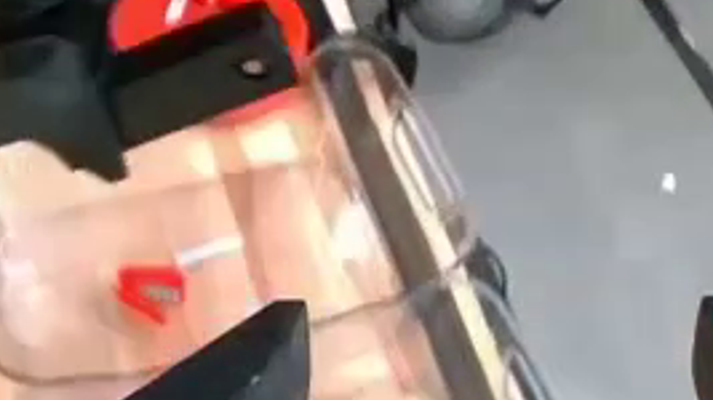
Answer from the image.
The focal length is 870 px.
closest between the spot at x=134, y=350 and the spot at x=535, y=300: the spot at x=134, y=350
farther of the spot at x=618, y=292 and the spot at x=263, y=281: the spot at x=618, y=292
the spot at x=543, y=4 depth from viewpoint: 213 cm
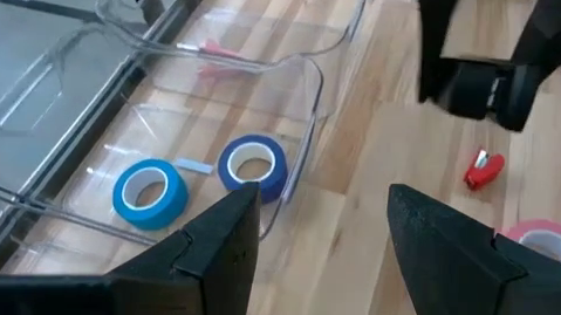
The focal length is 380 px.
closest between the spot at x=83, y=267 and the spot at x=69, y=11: the spot at x=83, y=267
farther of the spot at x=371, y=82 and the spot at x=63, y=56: the spot at x=371, y=82
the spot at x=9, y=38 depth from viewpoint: 201 cm
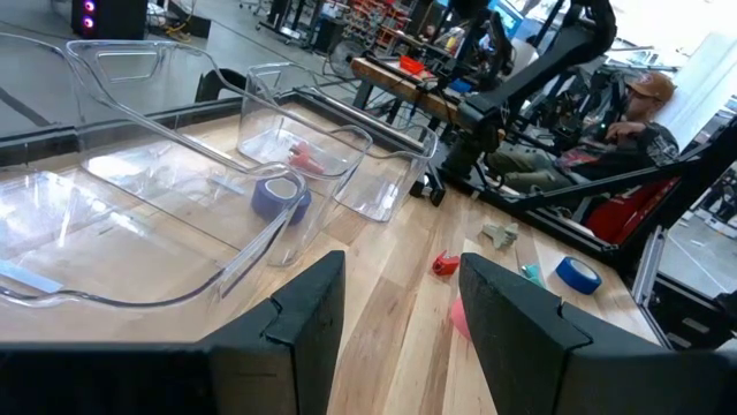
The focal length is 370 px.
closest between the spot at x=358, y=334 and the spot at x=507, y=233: the spot at x=358, y=334
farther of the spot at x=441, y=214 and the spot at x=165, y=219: the spot at x=441, y=214
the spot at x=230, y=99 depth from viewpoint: 60 cm
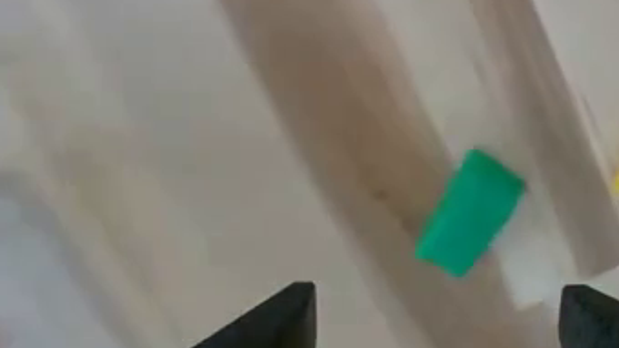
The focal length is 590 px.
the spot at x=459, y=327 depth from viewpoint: 20 cm
